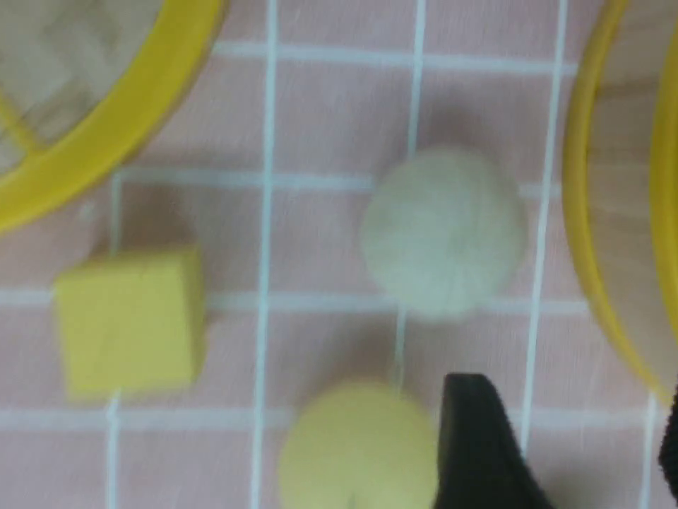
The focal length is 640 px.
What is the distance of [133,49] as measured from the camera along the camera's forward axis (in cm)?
18.4

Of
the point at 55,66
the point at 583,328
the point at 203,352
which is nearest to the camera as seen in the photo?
the point at 55,66

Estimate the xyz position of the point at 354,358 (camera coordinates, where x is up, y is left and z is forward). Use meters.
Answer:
(-0.036, -0.005, 0.220)

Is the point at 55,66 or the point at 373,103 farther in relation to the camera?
the point at 373,103

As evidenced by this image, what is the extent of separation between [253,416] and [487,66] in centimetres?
14.2

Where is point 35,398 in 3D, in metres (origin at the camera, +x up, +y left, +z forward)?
(-0.047, 0.100, 0.210)

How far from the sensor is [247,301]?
0.703 feet

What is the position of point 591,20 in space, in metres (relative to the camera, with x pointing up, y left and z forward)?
(0.079, -0.085, 0.217)

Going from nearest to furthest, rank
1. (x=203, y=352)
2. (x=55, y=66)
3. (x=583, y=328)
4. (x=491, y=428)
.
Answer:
(x=491, y=428)
(x=55, y=66)
(x=203, y=352)
(x=583, y=328)

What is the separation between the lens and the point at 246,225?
21.2 cm

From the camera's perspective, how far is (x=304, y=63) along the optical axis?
0.209m

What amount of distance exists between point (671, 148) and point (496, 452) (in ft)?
0.365

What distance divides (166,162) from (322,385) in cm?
9.1

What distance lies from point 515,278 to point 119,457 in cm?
14.8

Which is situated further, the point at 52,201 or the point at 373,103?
the point at 373,103

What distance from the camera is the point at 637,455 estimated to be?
0.234 meters

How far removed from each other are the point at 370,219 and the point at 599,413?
0.110 meters

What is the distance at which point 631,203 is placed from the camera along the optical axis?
0.181 metres

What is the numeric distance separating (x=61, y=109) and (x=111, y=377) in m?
0.078

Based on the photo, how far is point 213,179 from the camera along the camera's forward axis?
0.687 feet

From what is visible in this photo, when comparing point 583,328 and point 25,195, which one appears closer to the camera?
point 25,195

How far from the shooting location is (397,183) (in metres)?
0.210

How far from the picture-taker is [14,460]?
21.1 centimetres
